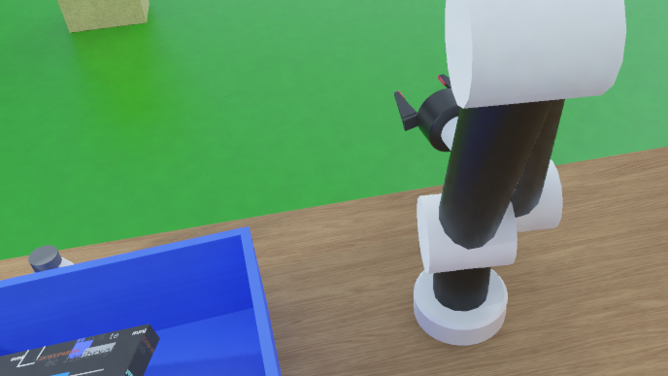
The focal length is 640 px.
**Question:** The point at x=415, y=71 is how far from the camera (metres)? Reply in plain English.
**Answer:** Relative to the camera, the point at x=415, y=71 sits at a depth of 2.62 metres.

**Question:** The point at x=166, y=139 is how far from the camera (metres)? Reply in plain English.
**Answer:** Relative to the camera, the point at x=166, y=139 sits at a depth of 2.38 metres.

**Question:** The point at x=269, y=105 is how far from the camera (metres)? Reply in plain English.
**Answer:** Relative to the camera, the point at x=269, y=105 sits at a depth of 2.51 metres.

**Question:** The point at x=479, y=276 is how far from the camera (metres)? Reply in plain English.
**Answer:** Relative to the camera, the point at x=479, y=276 sits at a depth of 0.65 metres.

